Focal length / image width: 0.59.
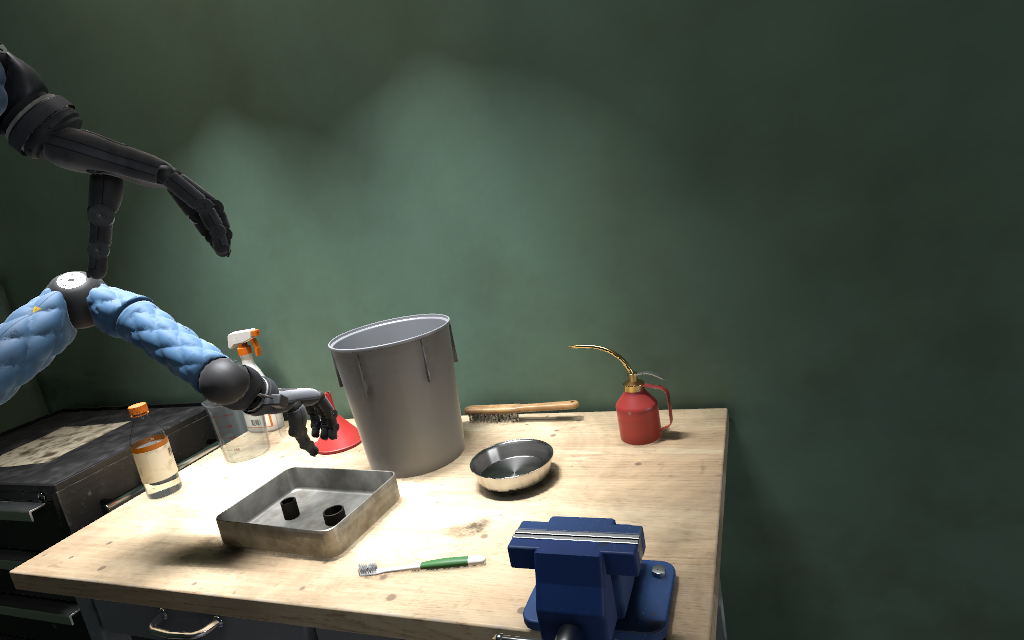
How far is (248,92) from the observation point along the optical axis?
1.429 metres

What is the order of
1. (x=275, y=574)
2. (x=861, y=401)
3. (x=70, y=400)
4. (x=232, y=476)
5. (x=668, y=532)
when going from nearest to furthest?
1. (x=668, y=532)
2. (x=275, y=574)
3. (x=861, y=401)
4. (x=232, y=476)
5. (x=70, y=400)

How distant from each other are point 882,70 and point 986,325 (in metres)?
0.464

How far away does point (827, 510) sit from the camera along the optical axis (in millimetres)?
1225

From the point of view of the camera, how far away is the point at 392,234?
1.398 m

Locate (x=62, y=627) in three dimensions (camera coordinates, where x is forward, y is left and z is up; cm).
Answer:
(142.4, 103.6, -70.9)

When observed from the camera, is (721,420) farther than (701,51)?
Yes

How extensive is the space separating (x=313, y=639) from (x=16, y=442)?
4.229 ft

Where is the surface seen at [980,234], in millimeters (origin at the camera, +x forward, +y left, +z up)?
(1016, -771, 141)

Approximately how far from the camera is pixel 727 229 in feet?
3.771

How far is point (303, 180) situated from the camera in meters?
1.441

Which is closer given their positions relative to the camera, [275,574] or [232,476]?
[275,574]

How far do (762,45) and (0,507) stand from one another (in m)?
1.783

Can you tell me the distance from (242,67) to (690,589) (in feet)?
4.595

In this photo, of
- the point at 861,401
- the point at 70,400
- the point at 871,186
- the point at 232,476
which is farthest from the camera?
the point at 70,400

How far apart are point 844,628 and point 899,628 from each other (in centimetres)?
9.9

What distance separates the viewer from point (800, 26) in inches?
40.37

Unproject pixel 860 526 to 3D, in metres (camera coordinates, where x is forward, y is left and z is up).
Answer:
(1.211, -0.683, -0.405)

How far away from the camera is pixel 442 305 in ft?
4.602

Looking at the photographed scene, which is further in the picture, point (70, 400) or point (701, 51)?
point (70, 400)

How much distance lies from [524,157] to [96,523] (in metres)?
1.126

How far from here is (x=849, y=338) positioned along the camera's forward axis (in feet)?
3.698

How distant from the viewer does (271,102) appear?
141.5 cm
